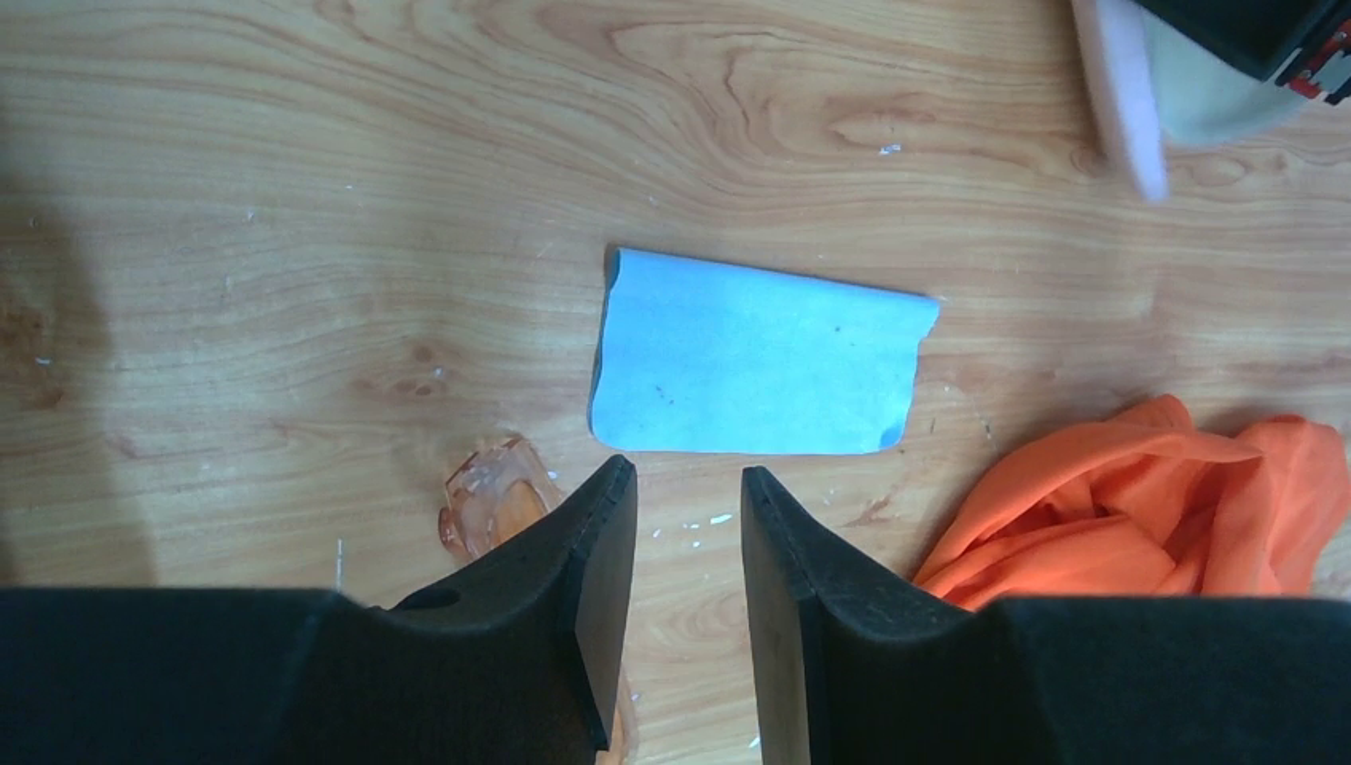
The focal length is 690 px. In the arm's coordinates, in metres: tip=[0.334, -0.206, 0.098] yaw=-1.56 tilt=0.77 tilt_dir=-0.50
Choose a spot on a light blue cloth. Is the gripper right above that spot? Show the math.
Light blue cloth: pixel (757, 359)
Spot straight below the gripper: (574, 391)
Gap right in the picture ≈ 0.068 m
Gap up in the picture ≈ 0.006 m
Picture right, in the arm's axes = (cos(yaw), sin(yaw)) = (cos(-1.56), sin(-1.56)) = (0.011, -1.000)
Picture up, in the arm's axes = (-sin(yaw), cos(yaw)) = (1.000, 0.011)
Move = gap right × picture right + gap up × picture up = 0.068 × (0.011, -1.000) + 0.006 × (1.000, 0.011) = (0.007, -0.068) m
New position = tip + move = (0.334, -0.206) + (0.007, -0.068) = (0.341, -0.274) m
Length of the move = √(0.007² + (-0.068)²) = 0.068 m
Lined up (within 0.02 m)? 0.068 ≥ 0.02, so no
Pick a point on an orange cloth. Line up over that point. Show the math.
Orange cloth: pixel (1138, 506)
Spot straight below the gripper: (574, 391)
Gap right in the picture ≈ 0.259 m
Gap up in the picture ≈ -0.070 m
Picture right, in the arm's axes = (cos(yaw), sin(yaw)) = (cos(-1.56), sin(-1.56)) = (0.011, -1.000)
Picture up, in the arm's axes = (-sin(yaw), cos(yaw)) = (1.000, 0.011)
Move = gap right × picture right + gap up × picture up = 0.259 × (0.011, -1.000) + (-0.070) × (1.000, 0.011) = (-0.067, -0.260) m
New position = tip + move = (0.334, -0.206) + (-0.067, -0.260) = (0.267, -0.466) m
Length of the move = √((-0.067)² + (-0.260)²) = 0.268 m
Lined up before moving (within 0.02 m)? 0.268 ≥ 0.02, so no
